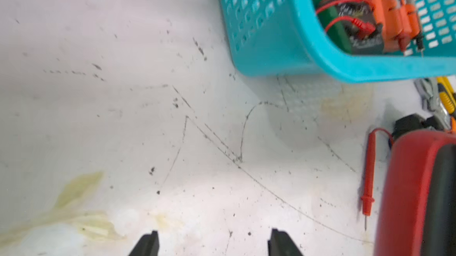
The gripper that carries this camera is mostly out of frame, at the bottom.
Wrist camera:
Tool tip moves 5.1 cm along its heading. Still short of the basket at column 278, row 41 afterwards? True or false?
True.
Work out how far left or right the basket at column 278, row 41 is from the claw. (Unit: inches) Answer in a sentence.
Measured sideways from the fingers, the position of the basket at column 278, row 41 is 1.5 in to the right.
